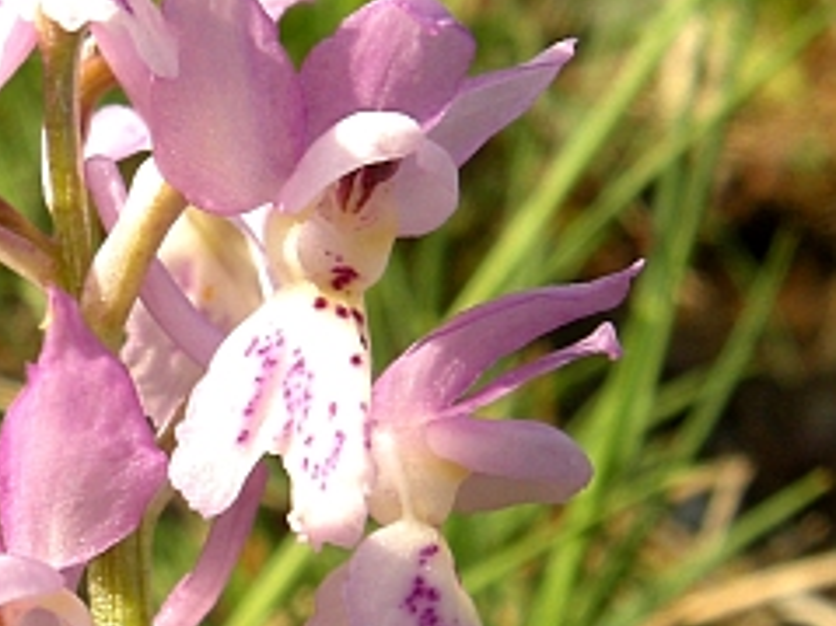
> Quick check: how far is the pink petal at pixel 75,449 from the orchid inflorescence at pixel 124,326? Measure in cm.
1.1 cm
